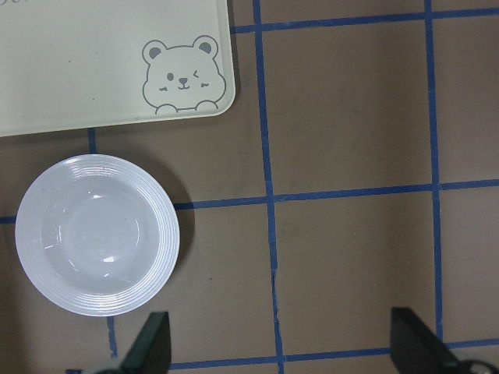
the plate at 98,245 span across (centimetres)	22
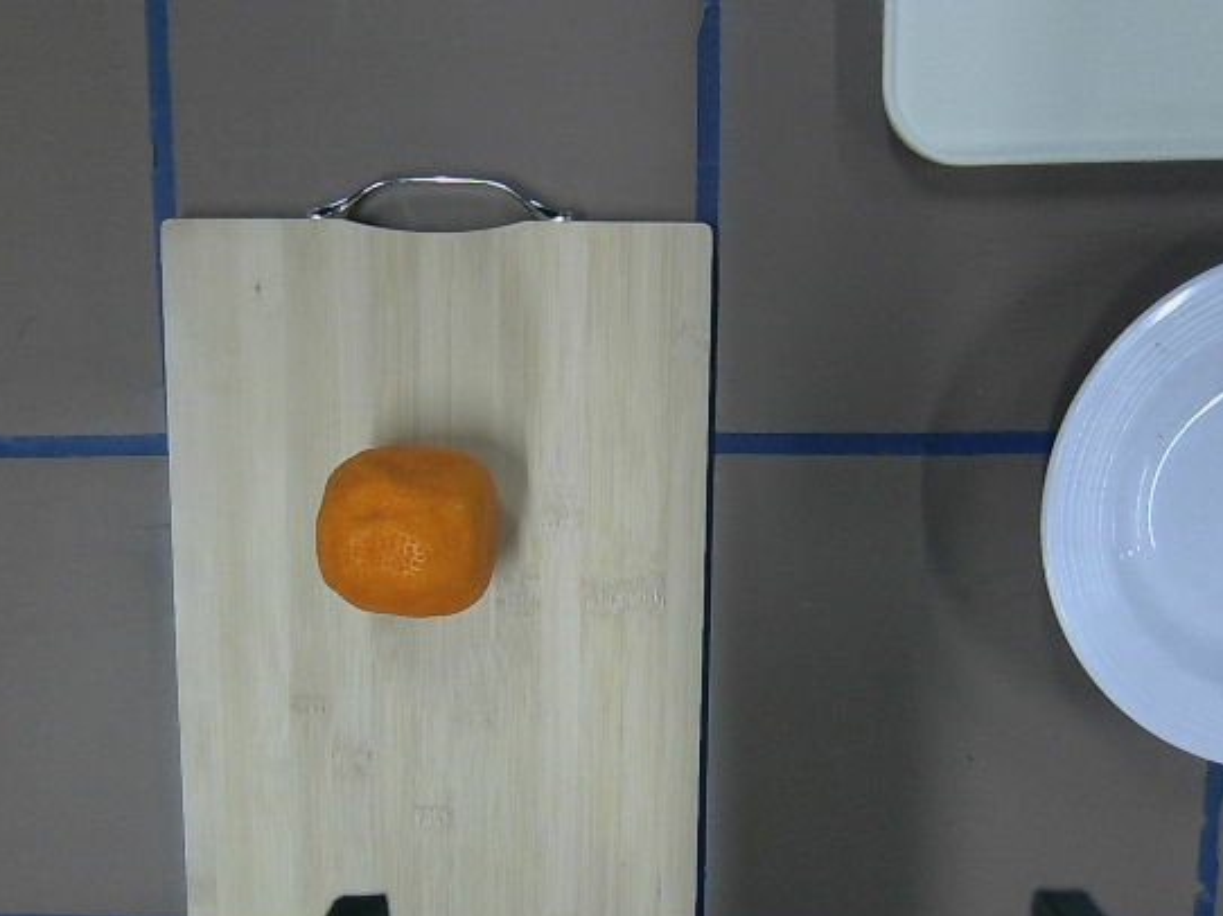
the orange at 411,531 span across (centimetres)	7
